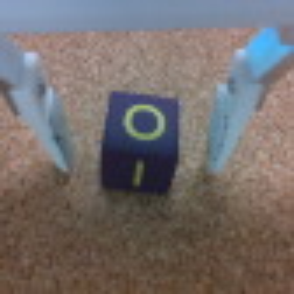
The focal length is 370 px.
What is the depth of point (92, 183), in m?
0.19
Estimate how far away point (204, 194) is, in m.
0.19
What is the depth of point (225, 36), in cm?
27.3
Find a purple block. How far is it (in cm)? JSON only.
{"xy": [141, 145], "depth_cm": 16.1}
